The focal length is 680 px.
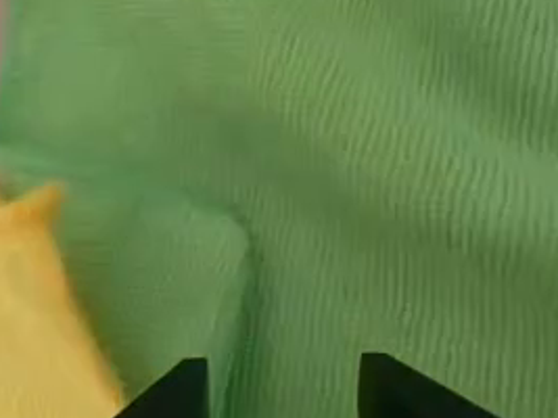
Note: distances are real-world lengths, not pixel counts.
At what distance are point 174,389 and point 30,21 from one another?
0.126 metres

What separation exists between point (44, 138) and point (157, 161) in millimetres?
32

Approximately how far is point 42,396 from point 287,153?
0.079 m

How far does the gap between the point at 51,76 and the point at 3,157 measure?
0.95 inches

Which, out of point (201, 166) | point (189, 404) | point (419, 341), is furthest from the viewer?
point (201, 166)

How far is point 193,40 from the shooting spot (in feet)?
0.534

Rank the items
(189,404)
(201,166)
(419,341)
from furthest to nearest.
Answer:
(201,166)
(419,341)
(189,404)

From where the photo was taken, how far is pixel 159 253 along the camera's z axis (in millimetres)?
148

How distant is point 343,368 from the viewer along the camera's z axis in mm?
137

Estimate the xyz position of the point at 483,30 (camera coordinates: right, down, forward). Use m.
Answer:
(0.041, -0.036, 0.146)

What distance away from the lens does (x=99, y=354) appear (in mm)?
147

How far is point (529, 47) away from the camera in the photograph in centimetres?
14.3

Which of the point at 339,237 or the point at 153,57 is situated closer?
the point at 339,237

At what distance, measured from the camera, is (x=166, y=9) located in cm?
16.7

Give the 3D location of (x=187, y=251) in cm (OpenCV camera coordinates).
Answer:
(-2.0, 0.9, 14.6)

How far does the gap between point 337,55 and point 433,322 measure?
0.202 feet

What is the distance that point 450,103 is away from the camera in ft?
0.479

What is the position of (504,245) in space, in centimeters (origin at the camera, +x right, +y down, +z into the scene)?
(4.4, 0.7, 13.6)

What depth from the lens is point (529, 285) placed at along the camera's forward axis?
0.442 ft

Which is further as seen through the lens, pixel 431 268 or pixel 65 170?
pixel 65 170

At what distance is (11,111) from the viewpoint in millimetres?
171

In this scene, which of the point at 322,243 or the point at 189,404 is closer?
the point at 189,404

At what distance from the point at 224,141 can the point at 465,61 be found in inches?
2.10
